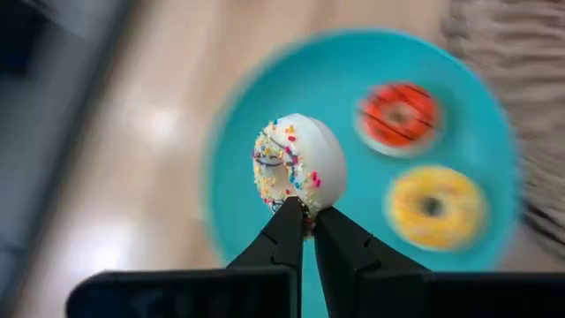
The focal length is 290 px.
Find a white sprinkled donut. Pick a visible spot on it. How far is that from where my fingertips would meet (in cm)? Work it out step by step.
Where the fingertips would meet: pixel (311, 211), depth ≈ 11.0 cm
White sprinkled donut: pixel (296, 168), depth ≈ 10.2 cm
Ahead = object depth − fingertip depth = 10.2 − 11.0 = -0.8 cm
Right of the fingertips ≈ -0.6 cm
Down from the fingertips ≈ -1.7 cm
Straight-line distance = √(ahead² + right² + down²) = √((-0.8)² + (-0.6)² + (-1.7)²) = 2.0 cm
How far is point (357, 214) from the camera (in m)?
0.194
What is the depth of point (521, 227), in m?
0.159
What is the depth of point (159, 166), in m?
0.281
